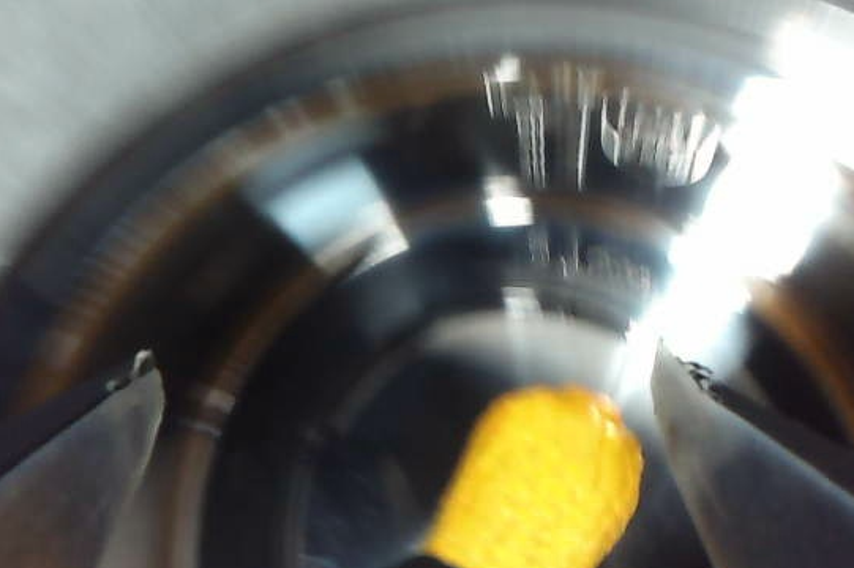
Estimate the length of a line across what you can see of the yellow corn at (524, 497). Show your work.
Actual size ≈ 4.0 cm
Opposite edges: (458, 466), (619, 541)
Apparent size = √((619 - 458)² + (541 - 466)²) = 178 px
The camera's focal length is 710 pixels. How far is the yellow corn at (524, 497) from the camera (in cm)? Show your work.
Depth = focal length × actual size / apparent size = 710 × 4.0 / 178 = 16.0 cm
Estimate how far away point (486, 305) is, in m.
0.24
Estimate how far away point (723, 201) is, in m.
0.19
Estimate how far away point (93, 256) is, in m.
0.18
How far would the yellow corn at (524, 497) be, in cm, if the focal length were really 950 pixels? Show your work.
Depth = focal length × actual size / apparent size = 950 × 4.0 / 178 = 21.3 cm
